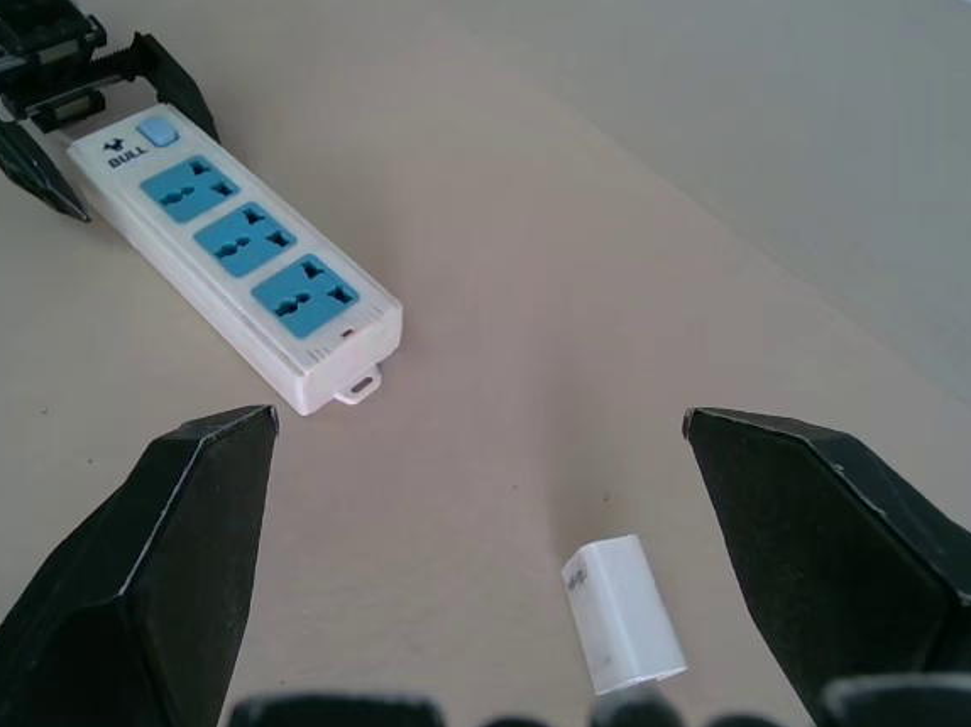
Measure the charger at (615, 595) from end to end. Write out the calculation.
Real size ≈ 4.3 cm
Edge pixels: (599, 542), (642, 684)
Apparent size = √((642 - 599)² + (684 - 542)²) = 148 px
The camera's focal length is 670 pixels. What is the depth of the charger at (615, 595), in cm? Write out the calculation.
Depth = focal length × real size / apparent size = 670 × 4.3 / 148 = 19.5 cm
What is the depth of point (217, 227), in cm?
26.6
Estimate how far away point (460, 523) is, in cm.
25.1
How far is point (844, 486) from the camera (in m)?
0.07
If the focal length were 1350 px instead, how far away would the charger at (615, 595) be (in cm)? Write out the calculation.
Depth = focal length × real size / apparent size = 1350 × 4.3 / 148 = 39.2 cm
